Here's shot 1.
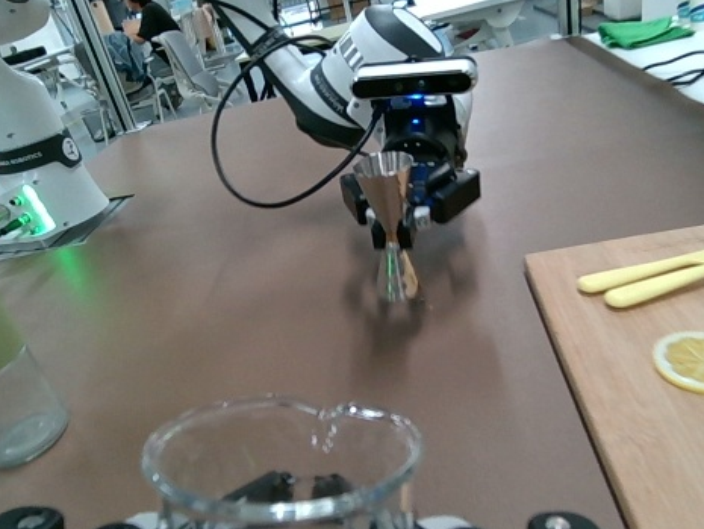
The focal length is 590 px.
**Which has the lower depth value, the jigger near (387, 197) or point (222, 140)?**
jigger near (387, 197)

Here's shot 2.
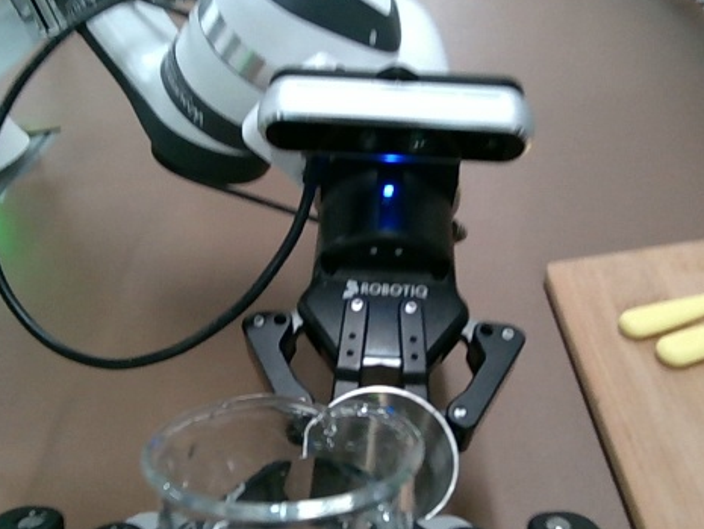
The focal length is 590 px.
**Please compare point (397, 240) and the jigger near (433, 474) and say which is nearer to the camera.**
jigger near (433, 474)

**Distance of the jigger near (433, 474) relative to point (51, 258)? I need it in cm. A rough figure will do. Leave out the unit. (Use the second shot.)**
53

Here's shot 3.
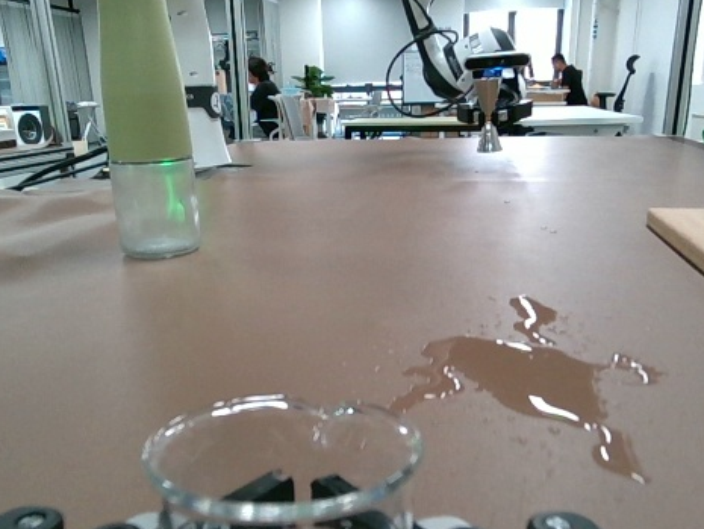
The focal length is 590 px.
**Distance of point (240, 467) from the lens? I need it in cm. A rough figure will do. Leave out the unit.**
15

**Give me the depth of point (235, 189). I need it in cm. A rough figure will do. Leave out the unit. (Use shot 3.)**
87

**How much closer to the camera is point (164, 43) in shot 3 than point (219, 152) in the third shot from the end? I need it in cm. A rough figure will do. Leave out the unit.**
70

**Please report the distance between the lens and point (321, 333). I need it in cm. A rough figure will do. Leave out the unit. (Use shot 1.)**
54

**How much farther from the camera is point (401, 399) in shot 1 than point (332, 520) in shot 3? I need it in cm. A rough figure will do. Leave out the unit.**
33

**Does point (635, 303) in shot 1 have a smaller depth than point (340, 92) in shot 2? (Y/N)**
N

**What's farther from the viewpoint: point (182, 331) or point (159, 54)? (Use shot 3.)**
point (159, 54)

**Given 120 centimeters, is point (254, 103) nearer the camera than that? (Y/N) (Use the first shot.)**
N

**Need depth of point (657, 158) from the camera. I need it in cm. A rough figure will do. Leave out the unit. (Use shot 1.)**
71

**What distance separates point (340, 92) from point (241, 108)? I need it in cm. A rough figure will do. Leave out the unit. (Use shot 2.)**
11

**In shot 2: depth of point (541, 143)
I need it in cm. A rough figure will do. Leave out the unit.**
60

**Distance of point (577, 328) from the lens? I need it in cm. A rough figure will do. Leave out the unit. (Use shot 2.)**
40

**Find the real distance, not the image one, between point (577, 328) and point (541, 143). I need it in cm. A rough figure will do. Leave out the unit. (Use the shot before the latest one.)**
27

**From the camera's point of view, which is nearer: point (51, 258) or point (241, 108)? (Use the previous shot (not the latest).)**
point (241, 108)

